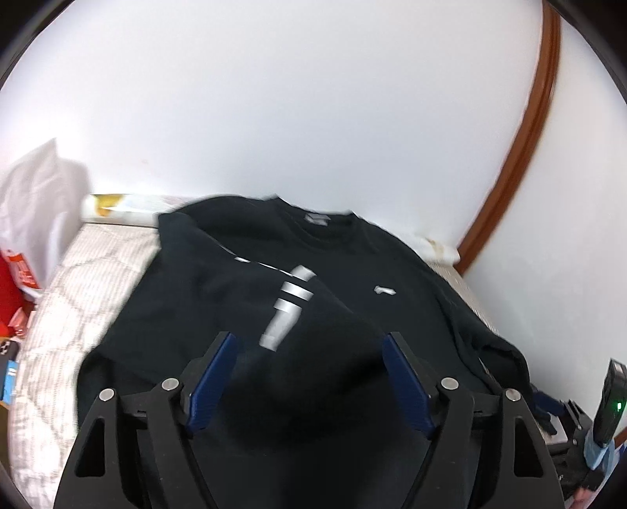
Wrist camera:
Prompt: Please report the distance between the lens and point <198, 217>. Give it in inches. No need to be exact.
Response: 14 in

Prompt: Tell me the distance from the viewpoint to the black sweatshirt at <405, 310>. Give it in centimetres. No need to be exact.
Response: 39 cm

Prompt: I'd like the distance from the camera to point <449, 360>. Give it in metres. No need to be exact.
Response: 0.32 m

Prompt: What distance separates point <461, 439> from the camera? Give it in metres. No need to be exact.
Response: 0.04 m

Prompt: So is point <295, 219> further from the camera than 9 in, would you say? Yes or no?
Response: yes

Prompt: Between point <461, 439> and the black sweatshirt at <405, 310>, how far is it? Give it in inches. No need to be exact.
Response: 15 in

